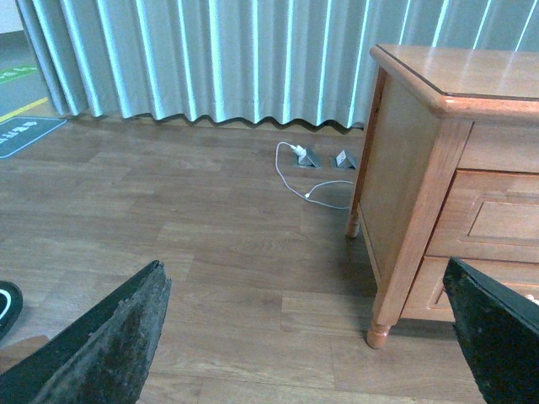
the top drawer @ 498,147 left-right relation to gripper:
right
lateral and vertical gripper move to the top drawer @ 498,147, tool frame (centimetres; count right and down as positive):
[27.5, 7.6]
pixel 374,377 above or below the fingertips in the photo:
below
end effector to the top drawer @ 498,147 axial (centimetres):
31.5
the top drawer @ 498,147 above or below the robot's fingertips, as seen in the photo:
above
